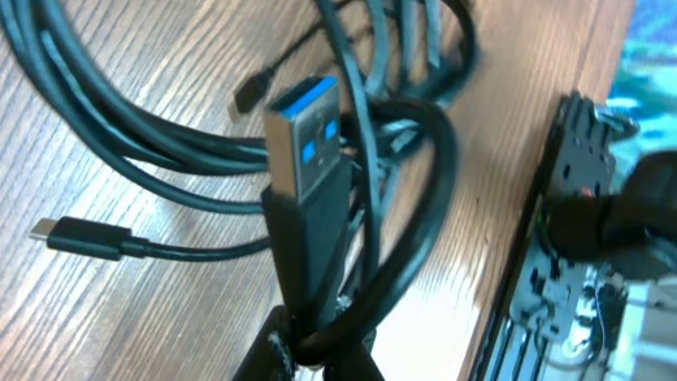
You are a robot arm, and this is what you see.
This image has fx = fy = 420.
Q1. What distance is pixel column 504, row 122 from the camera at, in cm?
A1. Around 44 cm.

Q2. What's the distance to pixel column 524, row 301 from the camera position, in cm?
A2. Estimated at 40 cm.

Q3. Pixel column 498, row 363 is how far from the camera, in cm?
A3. It's about 39 cm away.

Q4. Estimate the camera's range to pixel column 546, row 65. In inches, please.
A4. Depth: 19 in.

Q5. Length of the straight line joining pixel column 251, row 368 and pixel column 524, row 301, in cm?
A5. I'd say 39 cm.

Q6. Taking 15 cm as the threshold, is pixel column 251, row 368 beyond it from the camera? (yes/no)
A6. no

